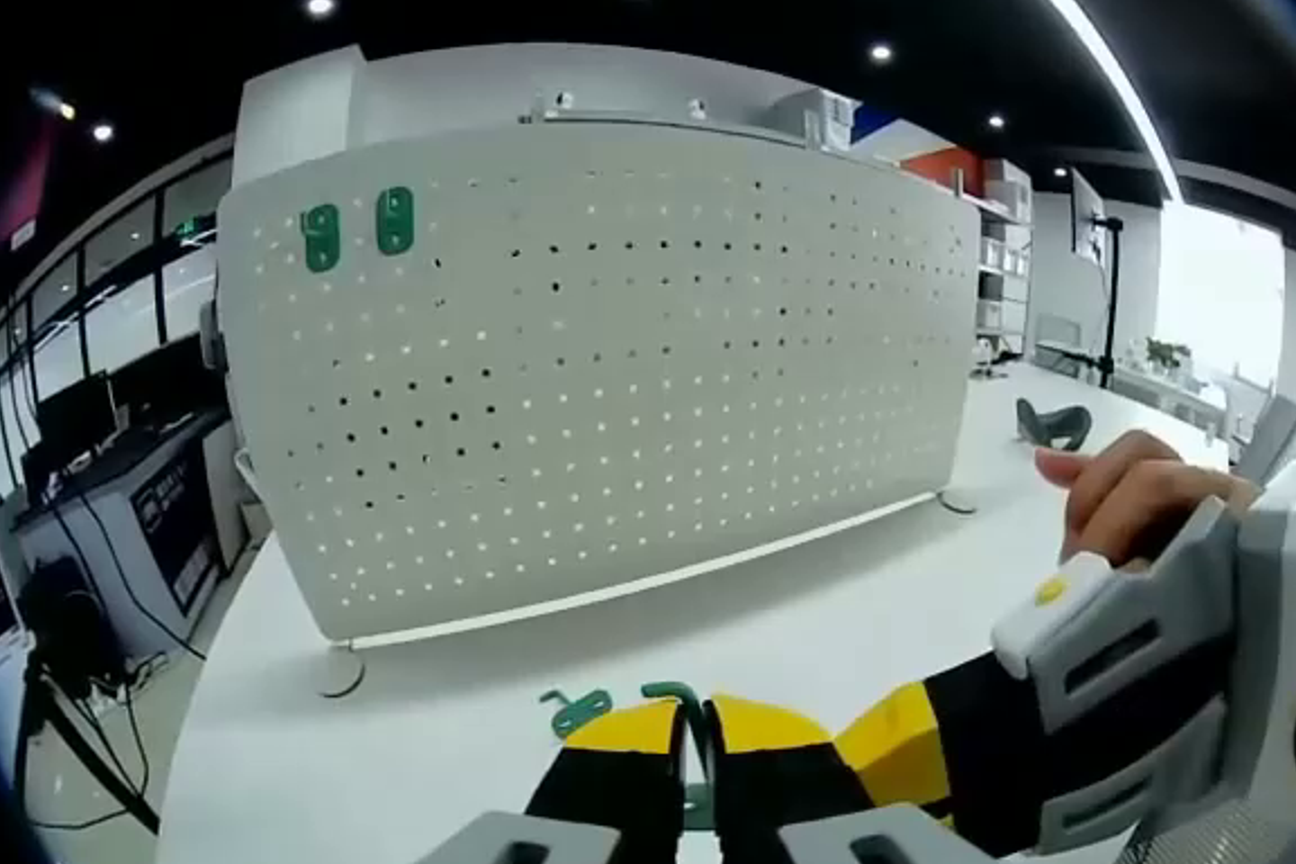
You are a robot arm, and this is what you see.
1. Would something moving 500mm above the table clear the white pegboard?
yep
